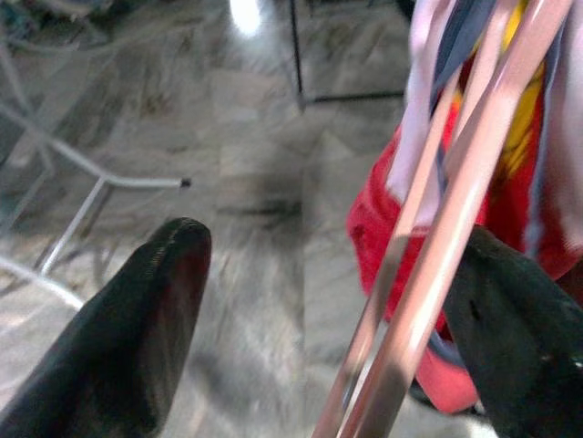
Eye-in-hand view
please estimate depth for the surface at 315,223 about 1012 millimetres
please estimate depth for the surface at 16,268 about 831 millimetres
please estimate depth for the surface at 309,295 about 895 millimetres
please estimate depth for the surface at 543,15 about 90 millimetres
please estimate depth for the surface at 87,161 about 1028 millimetres
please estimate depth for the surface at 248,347 about 844 millimetres
